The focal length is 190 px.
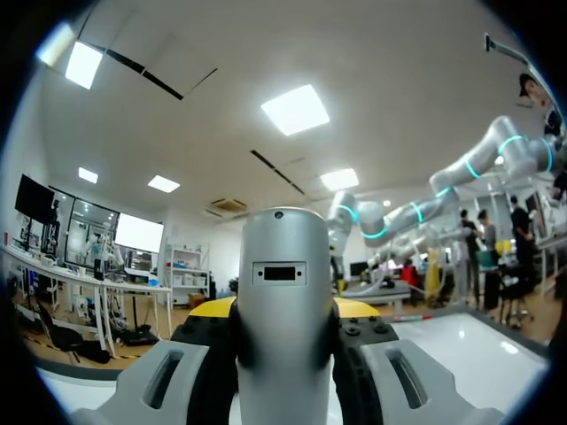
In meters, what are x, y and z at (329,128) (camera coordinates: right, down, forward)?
(0.528, -1.160, 2.173)

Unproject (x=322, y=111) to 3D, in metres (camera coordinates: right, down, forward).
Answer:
(0.382, -1.181, 1.783)

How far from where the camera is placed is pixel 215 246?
16.747 feet

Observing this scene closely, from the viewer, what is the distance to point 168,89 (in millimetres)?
1331

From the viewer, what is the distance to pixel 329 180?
3.365m

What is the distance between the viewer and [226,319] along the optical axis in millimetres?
76

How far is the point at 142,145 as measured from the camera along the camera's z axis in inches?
80.55

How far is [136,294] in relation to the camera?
1.498m

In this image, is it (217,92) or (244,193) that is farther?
(244,193)

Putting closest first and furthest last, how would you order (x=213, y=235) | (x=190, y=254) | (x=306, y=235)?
(x=306, y=235)
(x=190, y=254)
(x=213, y=235)

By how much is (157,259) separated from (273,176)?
12.655 feet

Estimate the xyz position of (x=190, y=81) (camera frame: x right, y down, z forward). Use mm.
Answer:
(-982, -1402, 1324)

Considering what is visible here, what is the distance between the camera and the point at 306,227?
90 millimetres

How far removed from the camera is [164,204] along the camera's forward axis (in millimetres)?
4071

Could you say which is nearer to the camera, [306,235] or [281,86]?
[306,235]

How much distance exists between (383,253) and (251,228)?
1721 mm

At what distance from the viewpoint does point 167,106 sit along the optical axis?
5.118 ft

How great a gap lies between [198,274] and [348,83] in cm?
510.8

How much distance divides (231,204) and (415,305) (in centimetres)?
482.0

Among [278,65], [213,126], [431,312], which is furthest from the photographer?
[213,126]

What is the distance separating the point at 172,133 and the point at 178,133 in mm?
95

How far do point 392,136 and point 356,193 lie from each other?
1.854 metres

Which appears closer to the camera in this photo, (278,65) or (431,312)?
(431,312)
